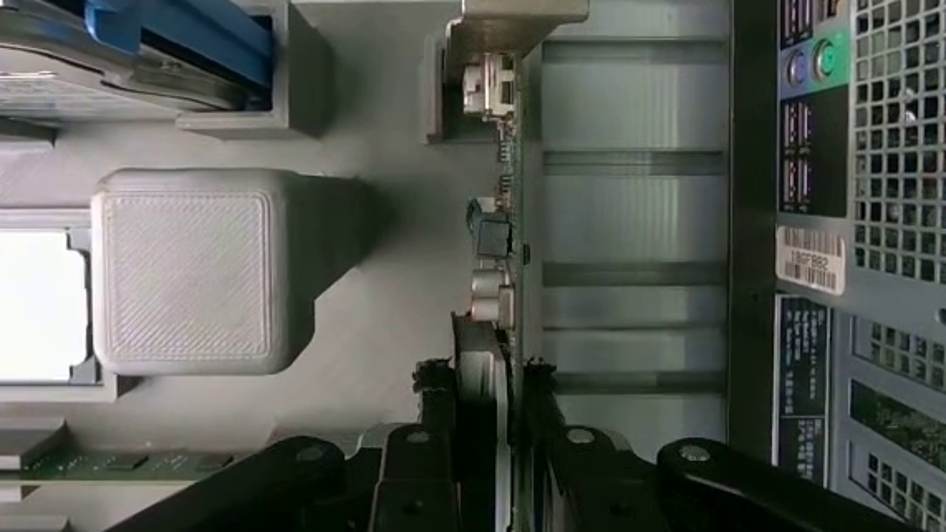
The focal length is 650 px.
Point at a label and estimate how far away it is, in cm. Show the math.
Location: (809, 259)
Endpoints: (806, 288), (813, 230)
Apparent size = sqrt((813 - 806)**2 + (288 - 230)**2) = 58 px
True size ~ 1.8 cm
Distance = focal length * true size / apparent size = 650 * 1.8 / 58 = 20.2 cm
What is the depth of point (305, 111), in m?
0.206
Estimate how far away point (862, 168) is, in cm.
17.3
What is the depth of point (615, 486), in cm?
9.1
